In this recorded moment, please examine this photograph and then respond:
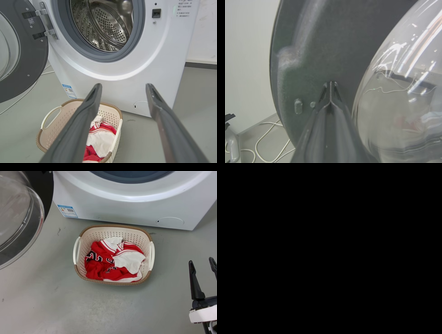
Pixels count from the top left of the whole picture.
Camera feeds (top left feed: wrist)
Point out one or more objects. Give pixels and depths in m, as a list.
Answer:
- door (32, 52): 0.465 m
- washing machine (172, 56): 0.318 m

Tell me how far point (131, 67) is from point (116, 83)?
107 mm

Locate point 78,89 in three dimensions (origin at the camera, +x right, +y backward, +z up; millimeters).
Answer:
(-170, -655, -43)

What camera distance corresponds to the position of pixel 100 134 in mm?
498

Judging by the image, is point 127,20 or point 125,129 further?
point 127,20

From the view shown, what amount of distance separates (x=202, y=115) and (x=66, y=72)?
0.750 metres

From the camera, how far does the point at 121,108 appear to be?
597 millimetres

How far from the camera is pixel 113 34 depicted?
2.536ft

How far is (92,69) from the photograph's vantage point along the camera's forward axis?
52.9cm

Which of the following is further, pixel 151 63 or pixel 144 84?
pixel 144 84

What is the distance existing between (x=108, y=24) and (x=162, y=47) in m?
0.549

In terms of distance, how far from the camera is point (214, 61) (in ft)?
2.445

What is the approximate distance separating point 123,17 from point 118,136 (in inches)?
26.17

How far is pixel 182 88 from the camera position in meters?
0.693

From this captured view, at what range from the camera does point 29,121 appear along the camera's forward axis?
718 millimetres

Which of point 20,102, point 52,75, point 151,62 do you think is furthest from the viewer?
point 52,75

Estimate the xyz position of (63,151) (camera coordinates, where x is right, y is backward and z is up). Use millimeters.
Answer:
(-23, -58, -35)

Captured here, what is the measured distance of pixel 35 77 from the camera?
20.31 inches
